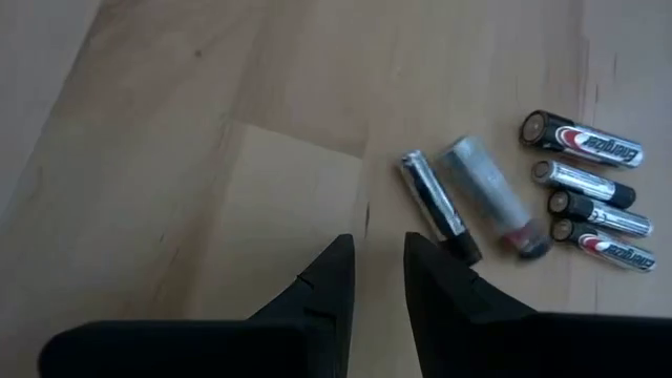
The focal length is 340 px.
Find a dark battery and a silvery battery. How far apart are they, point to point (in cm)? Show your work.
Dark battery: at (570, 205), depth: about 12.5 cm
Silvery battery: at (475, 173), depth: about 11.5 cm
Offset across the image: about 4.1 cm
Depth offset = 12.5 - 11.5 = 1.0 cm
Distance = sqrt(offset across the image^2 + depth offset^2) = sqrt(4.1^2 + 1.0^2) = 4.2 cm
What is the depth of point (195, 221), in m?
0.096
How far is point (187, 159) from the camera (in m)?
0.098
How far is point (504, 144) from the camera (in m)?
0.130
